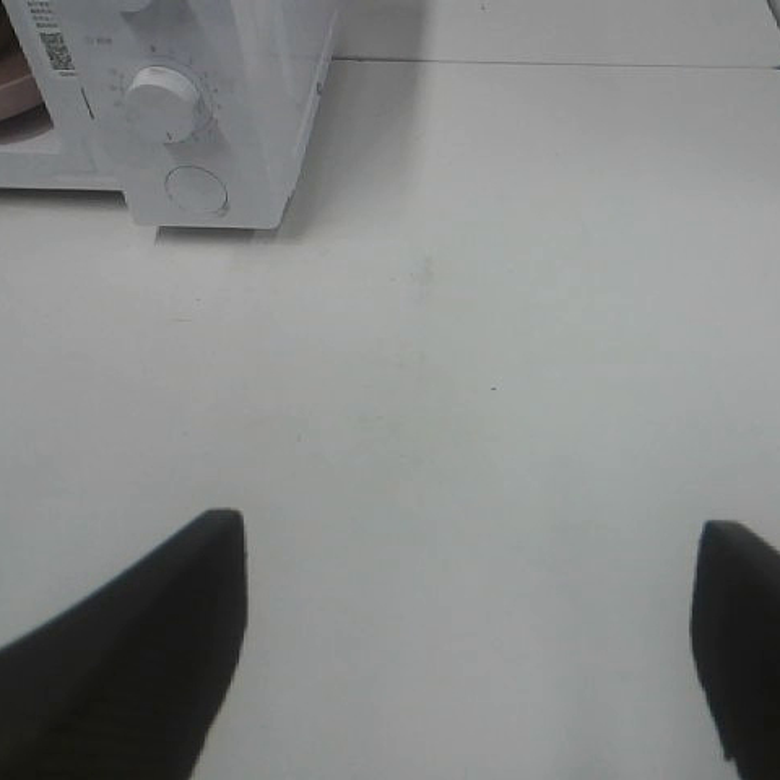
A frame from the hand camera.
Does the round button at <164, 109> appear on the left or right relative to the tool tip?
Answer:
Left.
What is the forward (approach-axis) distance from the jaw tips to the round button at <164, 109> in m? A rough figure will do.
Answer:
0.35 meters.
